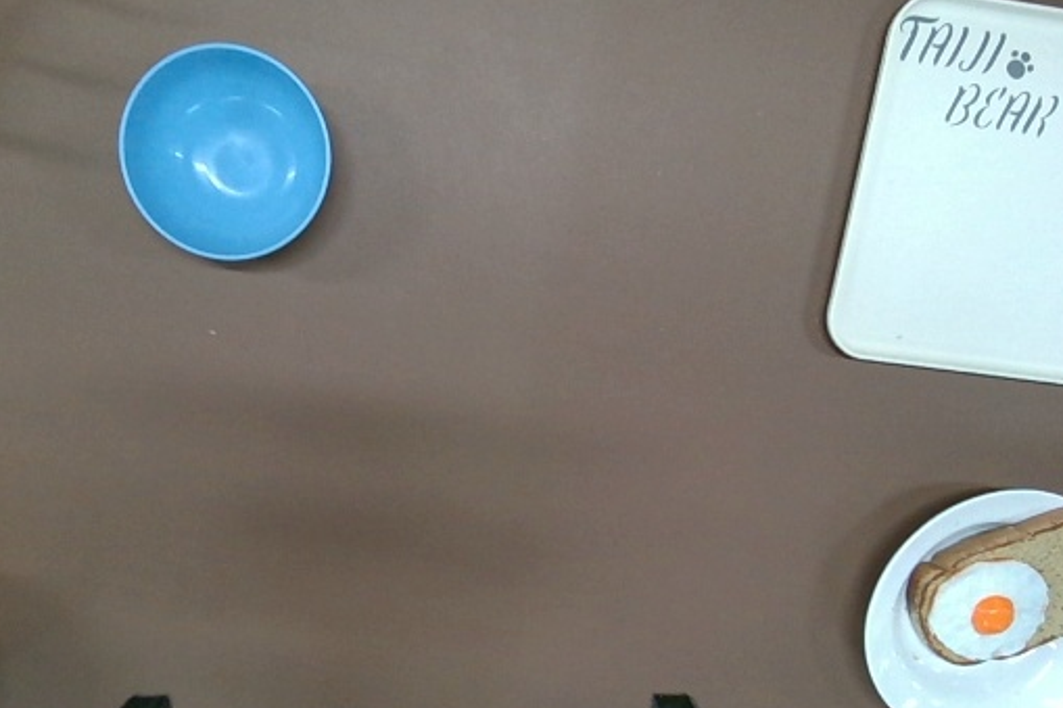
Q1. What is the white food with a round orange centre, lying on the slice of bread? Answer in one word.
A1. Egg

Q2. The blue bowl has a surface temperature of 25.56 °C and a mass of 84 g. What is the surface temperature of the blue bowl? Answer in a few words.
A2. 25.56 °C

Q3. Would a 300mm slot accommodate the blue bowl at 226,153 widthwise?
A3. yes

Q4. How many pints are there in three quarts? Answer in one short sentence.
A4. There are six pints in three quarts.

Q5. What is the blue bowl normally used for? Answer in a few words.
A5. Holding food

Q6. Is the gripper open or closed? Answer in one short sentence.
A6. The gripper is open.

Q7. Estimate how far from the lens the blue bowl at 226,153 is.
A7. 552mm

